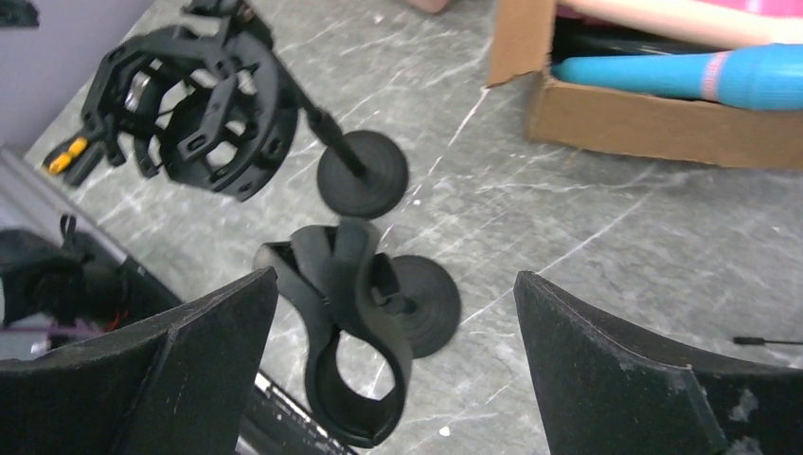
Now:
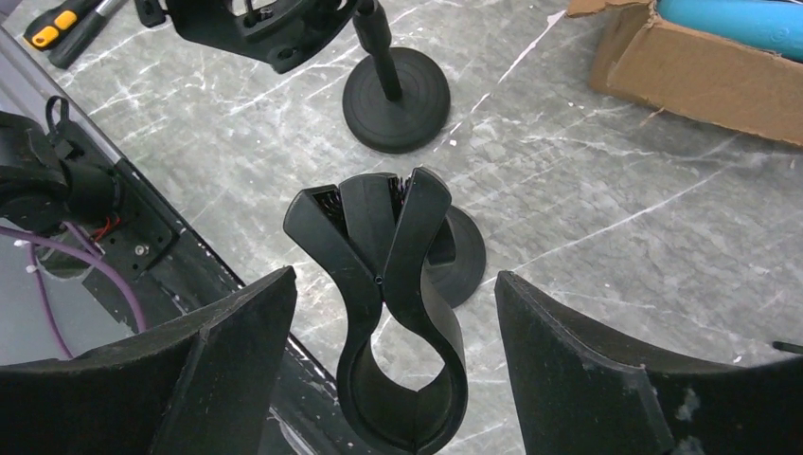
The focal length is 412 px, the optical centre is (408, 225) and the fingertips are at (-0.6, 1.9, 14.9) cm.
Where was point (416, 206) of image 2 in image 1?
[346, 241]
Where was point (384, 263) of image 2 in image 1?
[329, 288]
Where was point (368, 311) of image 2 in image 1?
[321, 326]
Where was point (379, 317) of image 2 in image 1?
[335, 334]
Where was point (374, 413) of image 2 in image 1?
[339, 413]
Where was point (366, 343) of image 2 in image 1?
[328, 353]
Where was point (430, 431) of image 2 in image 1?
[382, 422]
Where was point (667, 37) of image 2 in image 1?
[563, 93]
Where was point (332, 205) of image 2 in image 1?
[288, 252]
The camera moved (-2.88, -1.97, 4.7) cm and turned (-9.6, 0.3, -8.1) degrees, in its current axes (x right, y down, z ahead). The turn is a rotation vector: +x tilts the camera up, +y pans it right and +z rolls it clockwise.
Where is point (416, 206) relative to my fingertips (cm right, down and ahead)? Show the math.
In image 1: (346, 241)
Lens distortion: small
Corrected for the turn = (346, 241) rotated by (9.6, -0.3, 8.1) degrees = (346, 163)
Shift in x = 346 - 416 = -70 px
Pixels from centre = 346 - 408 = -62 px
Depth = (focal length * move right - pixels from centre * move ahead) / shift = (412 * (-2.88) - (-62) * 4.7) / (-70) = (-1186.56 - (-291.4)) / (-70) = -895.16 / (-70) = 12.8 cm
Right of the camera = (x - centre x) * depth / focal length = (416 - 408) * 12.8 / 412 = 0.2 cm
Down from the camera = (y - centre y) * depth / focal length = (206 - 225) * 12.8 / 412 = -0.6 cm
From the fingertips = (right, down, depth) - fingertips = (0.2, -0.6, 12.8) - (-0.6, 1.9, 14.9) = (0.8, -2.5, -2.1) cm
Between the fingers? no
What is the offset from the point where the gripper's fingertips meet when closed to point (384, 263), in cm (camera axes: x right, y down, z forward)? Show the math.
In image 1: (329, 288)
Lens distortion: small
Corrected for the turn = (329, 288) rotated by (9.6, -0.3, 8.1) degrees = (324, 207)
Shift in x = 324 - 384 = -60 px
Pixels from centre = 324 - 408 = -84 px
Depth = (focal length * move right - pixels from centre * move ahead) / shift = (412 * (-2.88) - (-84) * 4.7) / (-60) = (-1186.56 - (-394.8)) / (-60) = -791.76 / (-60) = 13.2 cm
Right of the camera = (x - centre x) * depth / focal length = (384 - 408) * 13.2 / 412 = -0.8 cm
Down from the camera = (y - centre y) * depth / focal length = (263 - 225) * 13.2 / 412 = 1.2 cm
From the fingertips = (right, down, depth) - fingertips = (-0.8, 1.2, 13.2) - (-0.6, 1.9, 14.9) = (-0.2, -0.7, -1.7) cm
Between the fingers? maybe
